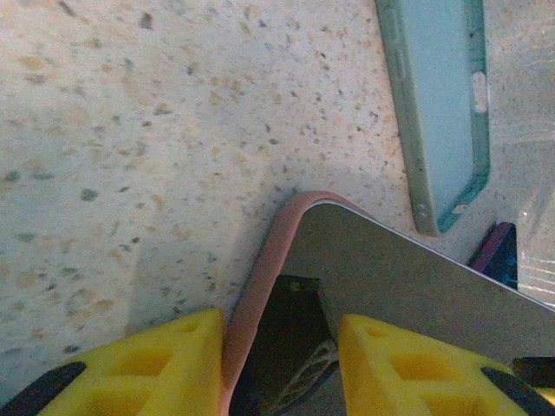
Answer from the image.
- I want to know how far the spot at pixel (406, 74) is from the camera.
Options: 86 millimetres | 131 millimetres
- 131 millimetres
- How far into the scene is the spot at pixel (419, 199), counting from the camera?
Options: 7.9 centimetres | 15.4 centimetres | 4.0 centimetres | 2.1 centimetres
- 15.4 centimetres
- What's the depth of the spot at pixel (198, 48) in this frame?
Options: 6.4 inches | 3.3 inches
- 3.3 inches
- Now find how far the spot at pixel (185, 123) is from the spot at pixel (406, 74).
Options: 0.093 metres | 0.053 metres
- 0.093 metres
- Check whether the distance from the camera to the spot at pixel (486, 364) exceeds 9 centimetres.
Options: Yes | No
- No
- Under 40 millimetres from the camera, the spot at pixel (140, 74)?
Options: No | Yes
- No
